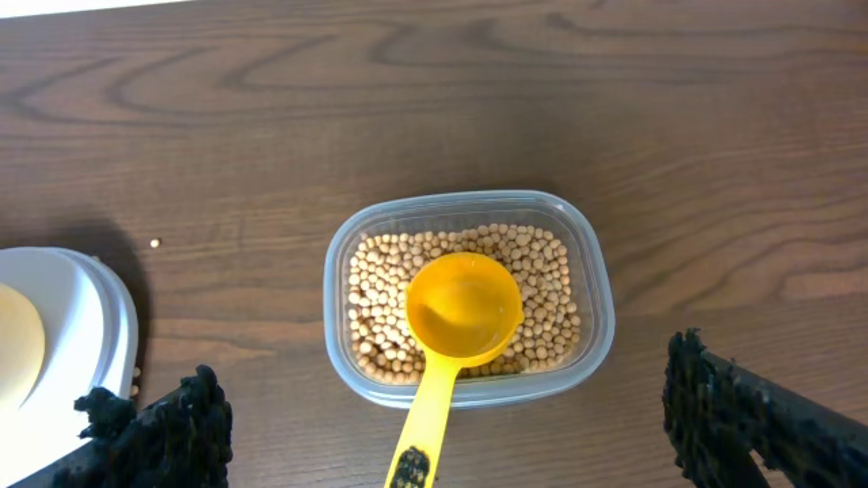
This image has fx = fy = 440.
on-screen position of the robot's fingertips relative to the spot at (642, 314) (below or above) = below
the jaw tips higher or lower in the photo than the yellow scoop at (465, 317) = lower
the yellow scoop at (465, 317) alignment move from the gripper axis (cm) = 2.0 to the right / 7.4 down
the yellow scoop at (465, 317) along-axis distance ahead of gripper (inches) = 5.5
